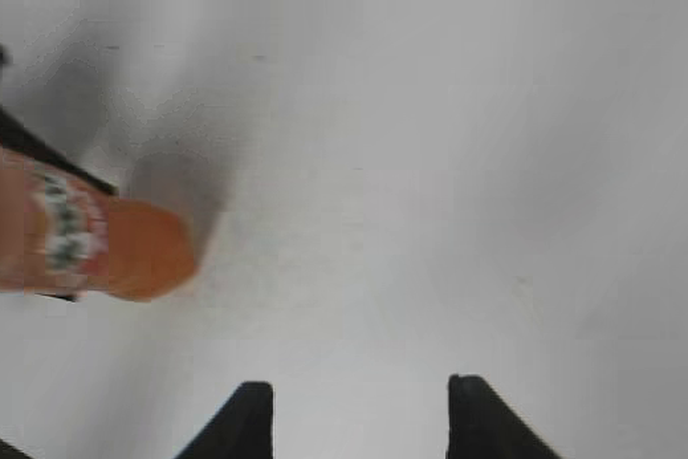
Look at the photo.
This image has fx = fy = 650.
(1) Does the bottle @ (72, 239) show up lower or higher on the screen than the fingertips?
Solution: Higher.
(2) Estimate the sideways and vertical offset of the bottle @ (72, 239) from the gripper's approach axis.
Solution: Left 125 mm; down 25 mm.
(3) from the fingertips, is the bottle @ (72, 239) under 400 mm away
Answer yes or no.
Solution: Yes.
